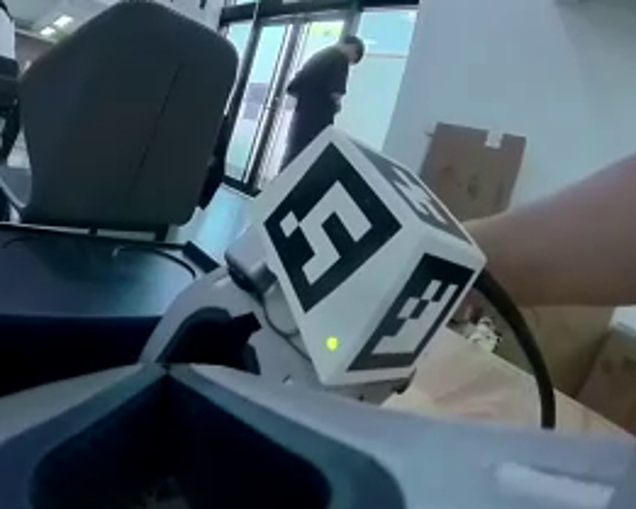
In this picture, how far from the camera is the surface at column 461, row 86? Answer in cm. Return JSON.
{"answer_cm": 288.6}
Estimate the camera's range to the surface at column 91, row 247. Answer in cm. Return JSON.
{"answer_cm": 29.8}
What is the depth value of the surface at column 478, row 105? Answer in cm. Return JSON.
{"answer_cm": 282.8}
